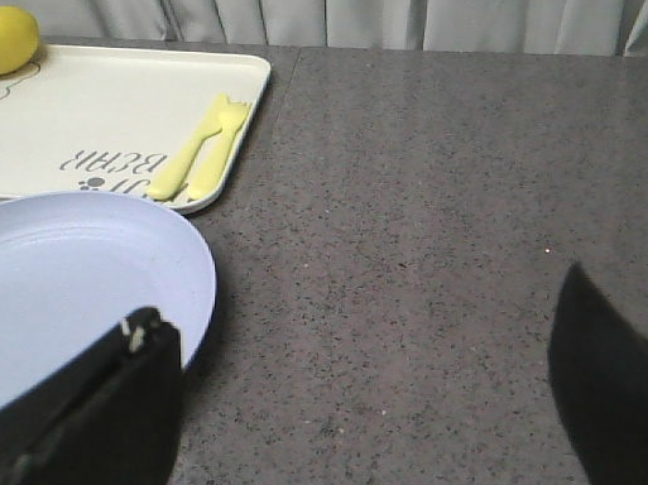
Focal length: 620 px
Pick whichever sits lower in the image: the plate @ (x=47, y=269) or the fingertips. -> the fingertips
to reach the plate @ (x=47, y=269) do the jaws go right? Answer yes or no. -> no
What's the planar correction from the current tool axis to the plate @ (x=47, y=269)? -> 0.210 m left / 0.138 m down
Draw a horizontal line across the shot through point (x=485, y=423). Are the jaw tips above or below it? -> above
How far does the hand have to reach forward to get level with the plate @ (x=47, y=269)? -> roughly 0.277 m
